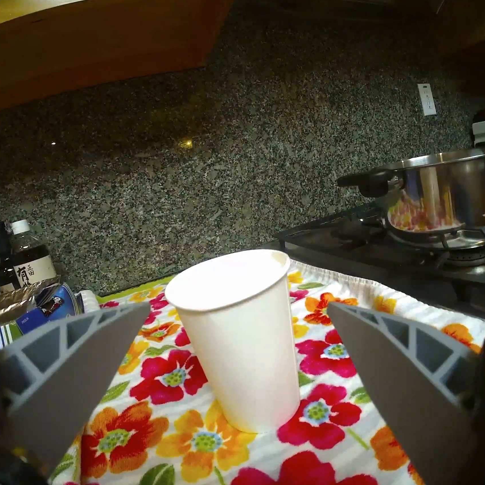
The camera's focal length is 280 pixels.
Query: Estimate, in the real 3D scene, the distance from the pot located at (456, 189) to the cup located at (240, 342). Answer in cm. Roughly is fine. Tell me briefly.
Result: About 29 cm.
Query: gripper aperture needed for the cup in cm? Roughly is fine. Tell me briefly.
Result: About 6 cm across.
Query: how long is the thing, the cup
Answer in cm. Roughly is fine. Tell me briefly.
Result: Best guess, 12 cm.
